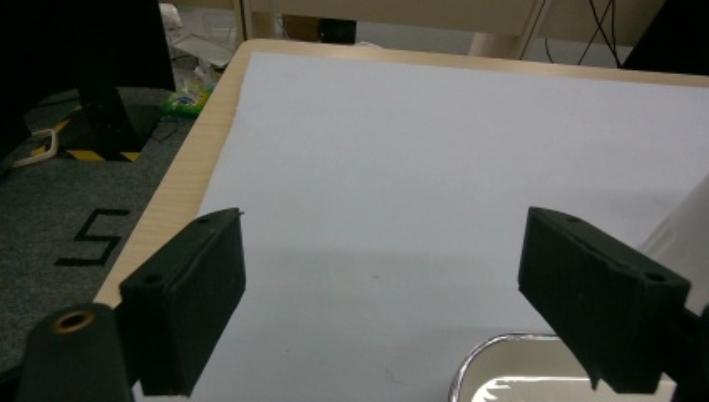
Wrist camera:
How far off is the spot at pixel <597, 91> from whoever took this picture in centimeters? 35.6
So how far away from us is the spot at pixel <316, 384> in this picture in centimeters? 13.9
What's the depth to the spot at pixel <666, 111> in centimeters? 33.7
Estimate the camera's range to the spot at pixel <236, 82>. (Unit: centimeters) 32.8
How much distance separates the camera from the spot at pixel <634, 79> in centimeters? 41.1
